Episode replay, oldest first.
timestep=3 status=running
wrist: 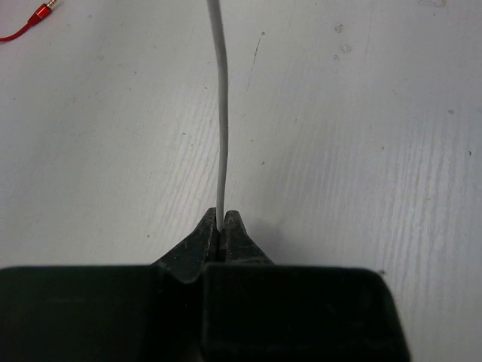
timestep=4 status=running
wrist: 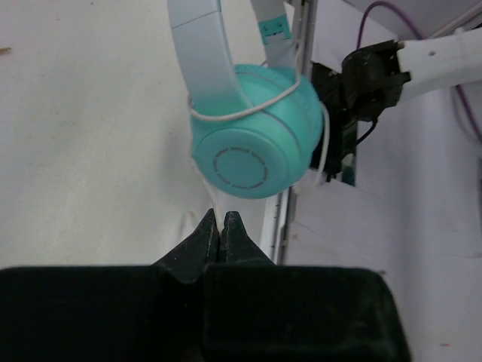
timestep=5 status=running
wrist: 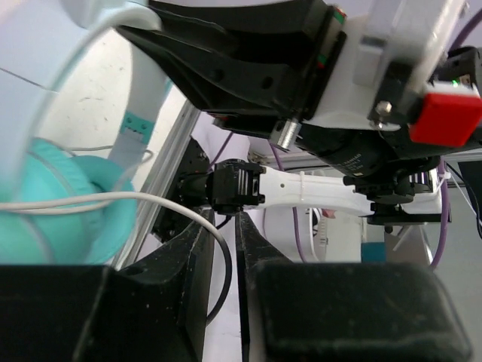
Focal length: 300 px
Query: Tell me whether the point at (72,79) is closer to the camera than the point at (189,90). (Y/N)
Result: N
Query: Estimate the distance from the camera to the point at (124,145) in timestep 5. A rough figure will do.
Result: From the lens, the point at (124,145) in timestep 5 is about 26 cm away.
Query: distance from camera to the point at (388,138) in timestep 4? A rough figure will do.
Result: The distance between the lens and the point at (388,138) in timestep 4 is 59 cm.
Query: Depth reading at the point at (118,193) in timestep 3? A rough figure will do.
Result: The point at (118,193) in timestep 3 has a depth from the camera of 21 cm.
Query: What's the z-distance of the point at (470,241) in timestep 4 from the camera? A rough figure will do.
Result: The range from the camera to the point at (470,241) in timestep 4 is 62 cm.
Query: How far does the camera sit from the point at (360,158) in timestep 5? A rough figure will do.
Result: Along the camera's viewing axis, the point at (360,158) in timestep 5 is 23 cm out.
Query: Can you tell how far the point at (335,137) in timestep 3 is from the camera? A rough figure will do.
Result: The distance from the camera to the point at (335,137) in timestep 3 is 17 cm.
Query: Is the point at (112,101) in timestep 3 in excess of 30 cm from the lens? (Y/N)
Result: N
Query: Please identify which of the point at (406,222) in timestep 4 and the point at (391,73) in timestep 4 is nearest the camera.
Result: Of the point at (391,73) in timestep 4 and the point at (406,222) in timestep 4, the one nearer the lens is the point at (391,73) in timestep 4.
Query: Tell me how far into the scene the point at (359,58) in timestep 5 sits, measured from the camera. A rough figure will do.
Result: The camera sees the point at (359,58) in timestep 5 at a depth of 12 cm.
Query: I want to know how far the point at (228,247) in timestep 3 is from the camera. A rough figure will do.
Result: The distance between the lens and the point at (228,247) in timestep 3 is 9 cm.
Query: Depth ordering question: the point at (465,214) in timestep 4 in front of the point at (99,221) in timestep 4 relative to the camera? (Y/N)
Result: N
